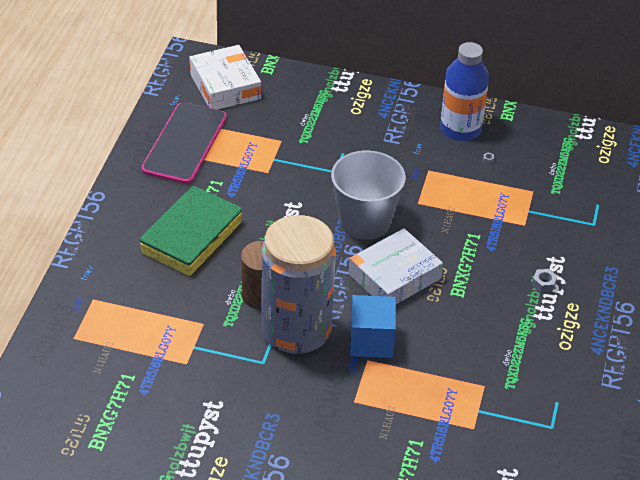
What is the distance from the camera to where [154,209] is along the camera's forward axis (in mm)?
1996

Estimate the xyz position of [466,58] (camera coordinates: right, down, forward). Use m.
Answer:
(0.184, -0.228, 2.023)

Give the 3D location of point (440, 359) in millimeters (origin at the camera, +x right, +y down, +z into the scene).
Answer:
(137, 136, 1839)

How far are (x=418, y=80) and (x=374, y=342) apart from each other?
759 mm

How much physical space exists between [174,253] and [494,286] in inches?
15.07

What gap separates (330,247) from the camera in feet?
5.74

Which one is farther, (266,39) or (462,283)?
(266,39)

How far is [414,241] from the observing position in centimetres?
193.1

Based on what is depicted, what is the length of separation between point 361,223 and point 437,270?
110 mm

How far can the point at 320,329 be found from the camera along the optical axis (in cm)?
181.6

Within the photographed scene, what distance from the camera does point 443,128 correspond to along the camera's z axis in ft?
6.92

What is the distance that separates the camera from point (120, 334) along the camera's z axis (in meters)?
1.85

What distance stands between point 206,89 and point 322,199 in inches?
9.28

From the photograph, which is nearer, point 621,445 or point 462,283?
point 621,445

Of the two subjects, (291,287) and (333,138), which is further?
(333,138)

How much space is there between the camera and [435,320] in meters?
1.88

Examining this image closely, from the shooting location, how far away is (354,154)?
196.4 cm
